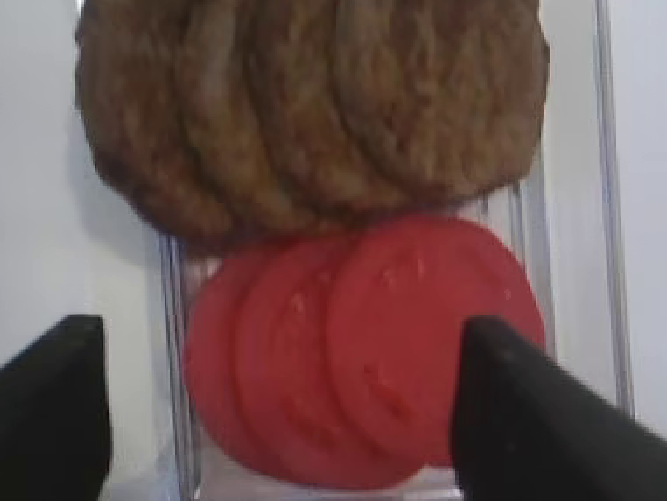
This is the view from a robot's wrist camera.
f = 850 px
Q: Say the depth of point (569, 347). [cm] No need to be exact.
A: 30
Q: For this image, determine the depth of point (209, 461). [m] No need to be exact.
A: 0.26
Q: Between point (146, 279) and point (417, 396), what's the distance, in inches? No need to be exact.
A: 4
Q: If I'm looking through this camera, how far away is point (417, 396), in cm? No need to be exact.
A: 26
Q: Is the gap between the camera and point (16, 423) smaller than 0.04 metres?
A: no
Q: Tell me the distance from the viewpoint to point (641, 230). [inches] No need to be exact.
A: 12
